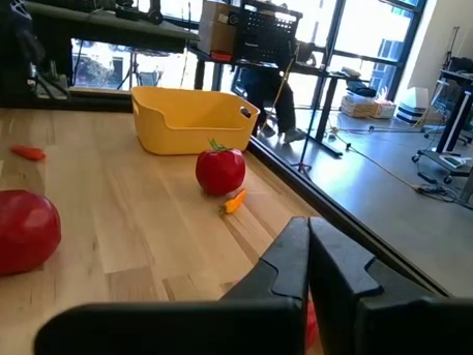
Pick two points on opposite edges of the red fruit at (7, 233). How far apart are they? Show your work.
Physical span ≈ 6.5 cm
Edges: (7, 190), (7, 273)
Span in pixels = 273 - 190 = 83 px
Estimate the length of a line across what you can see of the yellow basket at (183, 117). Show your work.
Physical span ≈ 19.0 cm
Edges: (134, 118), (252, 128)
Span in pixels = √((252 - 134)² + (128 - 118)²) = 118 px
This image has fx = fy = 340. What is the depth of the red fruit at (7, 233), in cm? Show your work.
Depth = focal length × physical span / span in pixels = 340 × 6.5 / 83 = 26.6 cm
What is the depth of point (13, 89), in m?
0.585
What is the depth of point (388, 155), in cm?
379.3
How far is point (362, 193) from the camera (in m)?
2.754
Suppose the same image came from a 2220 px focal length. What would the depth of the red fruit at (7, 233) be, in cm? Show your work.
Depth = focal length × physical span / span in pixels = 2220 × 6.5 / 83 = 173.9 cm
